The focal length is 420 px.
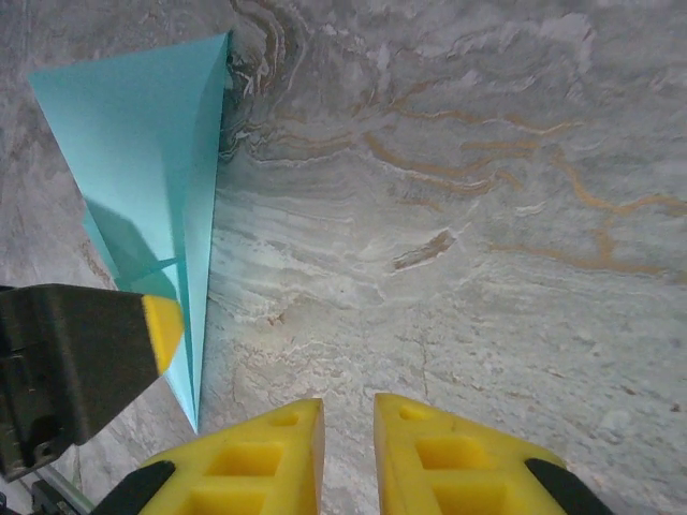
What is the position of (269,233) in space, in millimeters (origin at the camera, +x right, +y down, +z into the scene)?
(-34, -11, 193)

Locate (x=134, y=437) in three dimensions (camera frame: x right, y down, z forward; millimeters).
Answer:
(-148, 127, 293)

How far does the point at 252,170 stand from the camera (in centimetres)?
20.0

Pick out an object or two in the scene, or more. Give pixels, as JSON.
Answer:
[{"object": "plane", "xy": [150, 161]}]

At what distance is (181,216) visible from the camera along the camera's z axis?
220 millimetres

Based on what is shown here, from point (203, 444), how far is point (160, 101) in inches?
7.93

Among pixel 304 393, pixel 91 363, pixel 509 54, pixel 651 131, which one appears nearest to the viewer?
pixel 651 131

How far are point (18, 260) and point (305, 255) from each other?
0.491 m

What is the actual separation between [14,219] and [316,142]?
1.676ft

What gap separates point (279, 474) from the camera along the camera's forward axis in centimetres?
6.1

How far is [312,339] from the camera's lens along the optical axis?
0.577ft

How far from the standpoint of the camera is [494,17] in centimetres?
12.4

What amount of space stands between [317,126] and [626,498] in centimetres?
15.6

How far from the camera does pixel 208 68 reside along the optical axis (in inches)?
8.30

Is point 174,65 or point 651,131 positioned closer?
point 651,131

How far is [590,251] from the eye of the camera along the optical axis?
10.9cm

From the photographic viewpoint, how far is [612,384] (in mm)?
106

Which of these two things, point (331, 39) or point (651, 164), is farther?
point (331, 39)
